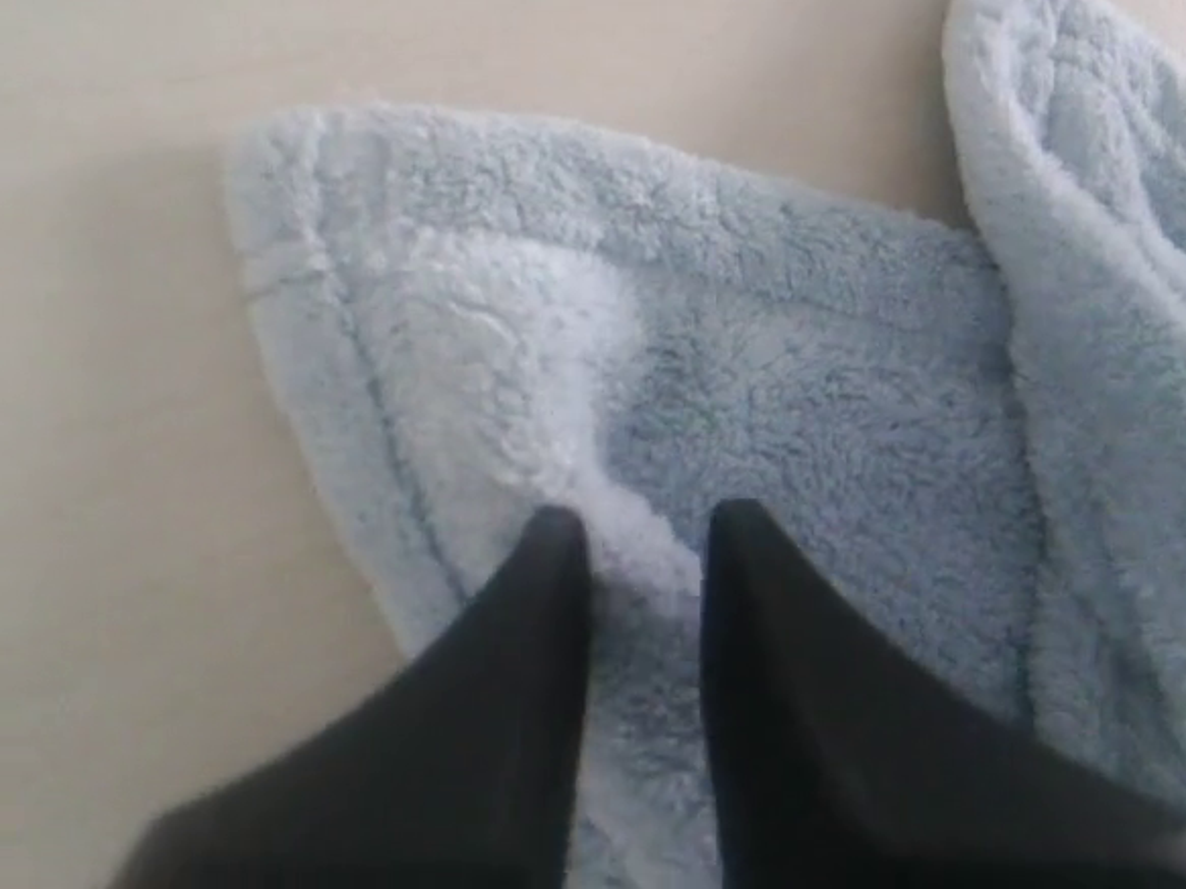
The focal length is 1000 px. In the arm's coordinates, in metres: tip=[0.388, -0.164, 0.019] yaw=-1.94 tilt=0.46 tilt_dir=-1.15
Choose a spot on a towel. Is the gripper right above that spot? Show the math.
Towel: at (1020, 430)
Spot straight below the gripper: (634, 599)
Gap right in the picture ≈ 0.069 m
Gap up in the picture ≈ 0.017 m
Picture right, in the arm's axes = (cos(yaw), sin(yaw)) = (cos(-1.94), sin(-1.94)) = (-0.361, -0.933)
Picture up, in the arm's axes = (-sin(yaw), cos(yaw)) = (0.933, -0.361)
Move = gap right · picture right + gap up · picture up = 0.069 · (-0.361, -0.933) + 0.017 · (0.933, -0.361) = (-0.009, -0.071) m
Goal = tip + move = (0.388, -0.164) + (-0.009, -0.071) = (0.379, -0.235) m
Length of the move = √((-0.009)² + (-0.071)²) = 0.072 m
Lined up (within 0.02 m)? 0.072 ≥ 0.02, so no
